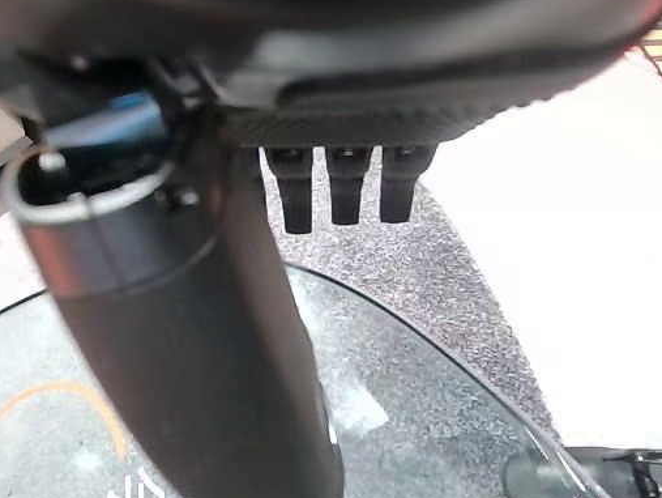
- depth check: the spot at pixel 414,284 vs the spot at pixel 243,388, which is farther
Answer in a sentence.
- Of the spot at pixel 414,284 and the spot at pixel 243,388, the camera is farther from the spot at pixel 414,284.
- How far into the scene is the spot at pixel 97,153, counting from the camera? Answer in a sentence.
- Along the camera's viewing axis, the spot at pixel 97,153 is 4.8 cm out.
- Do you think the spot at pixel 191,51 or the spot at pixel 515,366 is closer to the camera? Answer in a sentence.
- Of the spot at pixel 191,51 and the spot at pixel 515,366, the one in front from the camera's view is the spot at pixel 191,51.
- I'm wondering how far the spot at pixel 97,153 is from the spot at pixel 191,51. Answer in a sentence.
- The distance from the spot at pixel 191,51 to the spot at pixel 97,153 is 1.7 cm.
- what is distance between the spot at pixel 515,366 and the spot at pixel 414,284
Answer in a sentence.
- Going straight from the spot at pixel 515,366 to the spot at pixel 414,284 covers 17.6 cm.
